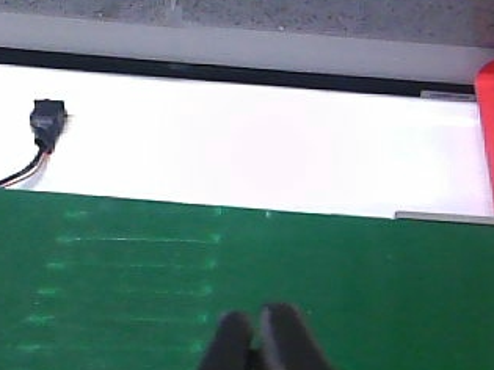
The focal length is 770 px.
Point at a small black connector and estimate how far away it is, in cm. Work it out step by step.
Pixel: (47, 118)
Opposite edges: (38, 146), (53, 100)
Size in pixels = sqrt((53 - 38)**2 + (146 - 100)**2) = 48 px
Actual size ~ 3.3 cm
Distance from the camera = focal length * actual size / size in pixels = 770 * 3.3 / 48 = 52.9 cm
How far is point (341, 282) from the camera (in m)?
0.357
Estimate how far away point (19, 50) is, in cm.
57.7
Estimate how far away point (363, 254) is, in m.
0.368
